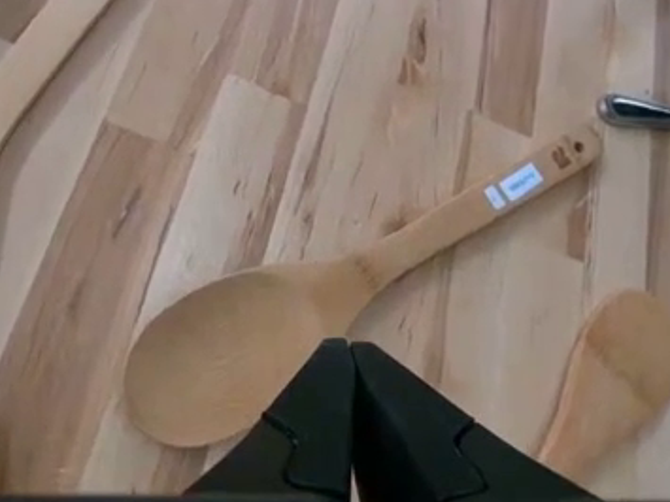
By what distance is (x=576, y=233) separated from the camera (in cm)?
35.7

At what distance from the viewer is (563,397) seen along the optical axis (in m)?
0.318

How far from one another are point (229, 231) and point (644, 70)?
0.315 metres

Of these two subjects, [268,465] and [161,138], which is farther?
[161,138]

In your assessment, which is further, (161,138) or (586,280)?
(586,280)

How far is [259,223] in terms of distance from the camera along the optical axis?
0.283 m

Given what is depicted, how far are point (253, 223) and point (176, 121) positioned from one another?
0.060 metres

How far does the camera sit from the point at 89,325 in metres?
0.239

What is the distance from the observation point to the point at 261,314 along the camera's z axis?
26.1 centimetres

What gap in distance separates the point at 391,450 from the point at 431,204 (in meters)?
0.259

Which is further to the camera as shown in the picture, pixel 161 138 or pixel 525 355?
pixel 525 355

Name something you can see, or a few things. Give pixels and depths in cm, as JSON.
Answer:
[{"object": "solid wooden spoon", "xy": [325, 297], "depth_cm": 27.6}]

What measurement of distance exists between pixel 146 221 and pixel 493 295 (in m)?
0.178

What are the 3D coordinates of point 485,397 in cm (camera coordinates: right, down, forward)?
(7.3, 7.2, 30.2)

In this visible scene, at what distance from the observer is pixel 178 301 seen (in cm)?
25.7

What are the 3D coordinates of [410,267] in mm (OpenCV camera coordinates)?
(36, 8, 303)

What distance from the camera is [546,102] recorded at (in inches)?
14.95

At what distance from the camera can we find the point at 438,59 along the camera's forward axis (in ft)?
1.173
